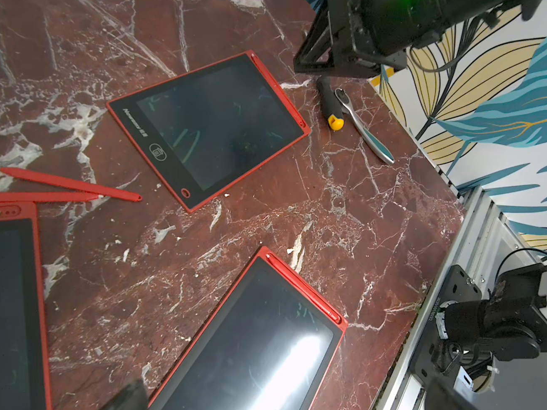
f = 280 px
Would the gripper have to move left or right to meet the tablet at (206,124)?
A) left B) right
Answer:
A) left
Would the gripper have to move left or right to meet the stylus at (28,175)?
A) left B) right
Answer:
A) left
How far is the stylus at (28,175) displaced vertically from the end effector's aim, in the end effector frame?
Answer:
up: 1.5 cm
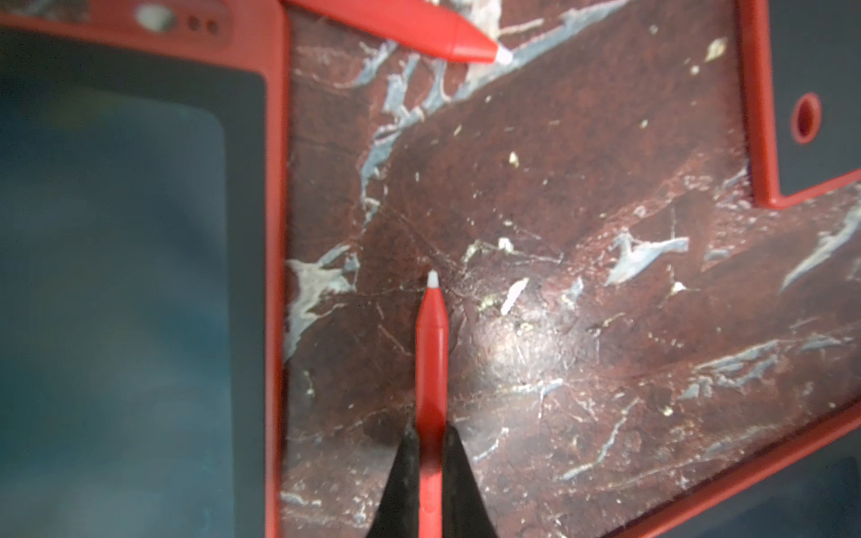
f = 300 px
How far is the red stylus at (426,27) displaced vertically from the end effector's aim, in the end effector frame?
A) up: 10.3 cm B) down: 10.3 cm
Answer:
A) up: 10.3 cm
